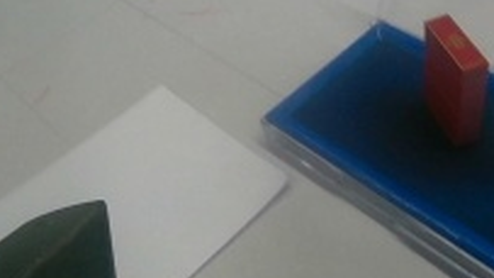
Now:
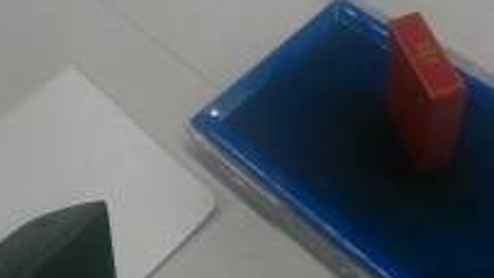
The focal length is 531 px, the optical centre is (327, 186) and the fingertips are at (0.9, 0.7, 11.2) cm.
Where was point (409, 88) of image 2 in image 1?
[443, 71]
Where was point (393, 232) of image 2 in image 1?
[434, 188]
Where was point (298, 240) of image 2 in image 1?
[356, 204]
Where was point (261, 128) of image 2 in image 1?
[323, 118]
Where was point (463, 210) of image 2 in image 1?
[491, 170]
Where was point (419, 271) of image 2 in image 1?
[458, 215]
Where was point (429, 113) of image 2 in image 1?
[460, 86]
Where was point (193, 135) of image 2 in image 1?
[267, 126]
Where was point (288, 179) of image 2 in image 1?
[348, 154]
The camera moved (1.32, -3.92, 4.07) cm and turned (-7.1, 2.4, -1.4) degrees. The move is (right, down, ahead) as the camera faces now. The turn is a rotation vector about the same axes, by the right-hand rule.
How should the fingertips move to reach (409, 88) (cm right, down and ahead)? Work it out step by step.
In image 1: (443, 71)
Lens distortion: small
With the camera's turn undone = (443, 71) rotated by (7.1, -2.4, 1.4) degrees = (427, 4)
Disparity in y = 4 - 88 = -84 px
Pixels from centre = 4 - 186 = -182 px
Depth = (focal length · move down - pixels from centre · move ahead) / disparity = (531 · (-3.92) - (-182) · 4.07) / (-84) = (-2081.52 - (-740.74)) / (-84) = -1340.78 / (-84) = 16.0 cm
Right of the camera = (x - centre x) · depth / focal length = (409 - 327) · 16.0 / 531 = 2.5 cm
Down from the camera = (y - centre y) · depth / focal length = (88 - 186) · 16.0 / 531 = -3.0 cm
Offset = (right, down, depth) - fingertips = (2.5, -3.0, 16.0) - (0.9, 0.7, 11.2) = (1.6, -3.7, 4.8) cm
Between the fingers? no
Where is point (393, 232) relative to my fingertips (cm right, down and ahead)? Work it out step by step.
In image 1: (434, 188)
Lens distortion: small
With the camera's turn undone = (434, 188) rotated by (7.1, -2.4, 1.4) degrees = (412, 124)
Disparity in y = 124 - 232 = -108 px
Pixels from centre = 124 - 186 = -62 px
Depth = (focal length · move down - pixels from centre · move ahead) / disparity = (531 · (-3.92) - (-62) · 4.07) / (-108) = (-2081.52 - (-252.34)) / (-108) = -1829.18 / (-108) = 16.9 cm
Right of the camera = (x - centre x) · depth / focal length = (393 - 327) · 16.9 / 531 = 2.1 cm
Down from the camera = (y - centre y) · depth / focal length = (232 - 186) · 16.9 / 531 = 1.5 cm
Offset = (right, down, depth) - fingertips = (2.1, 1.5, 16.9) - (0.9, 0.7, 11.2) = (1.2, 0.8, 5.7) cm
Between the fingers? no
